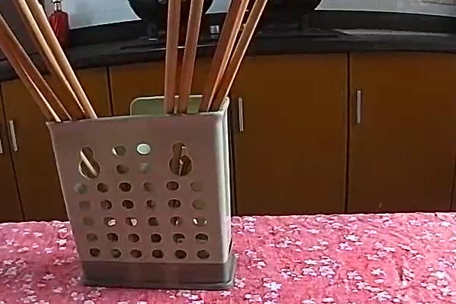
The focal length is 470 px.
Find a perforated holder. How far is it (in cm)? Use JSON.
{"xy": [147, 194], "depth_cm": 33.5}
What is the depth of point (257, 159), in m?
1.474
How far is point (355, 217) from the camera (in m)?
0.476
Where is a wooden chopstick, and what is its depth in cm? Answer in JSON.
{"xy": [54, 55], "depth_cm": 28.5}
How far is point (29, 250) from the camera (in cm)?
43.4
